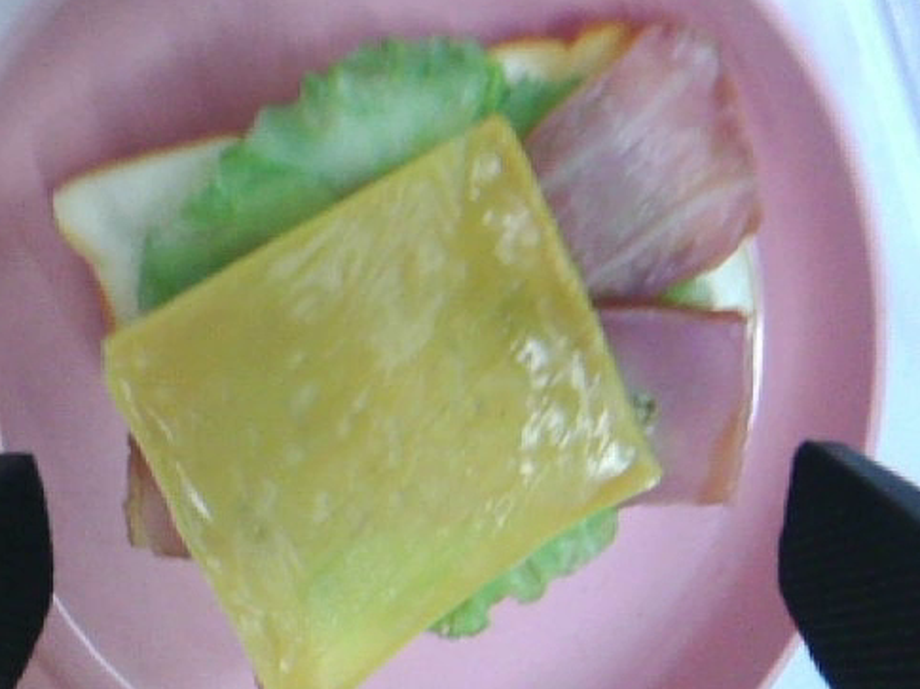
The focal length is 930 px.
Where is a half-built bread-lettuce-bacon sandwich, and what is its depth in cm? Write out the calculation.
Pixel: (422, 336)
Edge pixels: (129, 483), (756, 194)
Span in the image = √((756 − 129)² + (483 − 194)²) = 690 px
Real span ≈ 13.8 cm
Depth = focal length × real span ÷ span in the image = 930 × 13.8 ÷ 690 = 18.6 cm
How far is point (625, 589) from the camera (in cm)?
23.2
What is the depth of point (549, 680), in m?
0.228
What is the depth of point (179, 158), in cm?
16.8
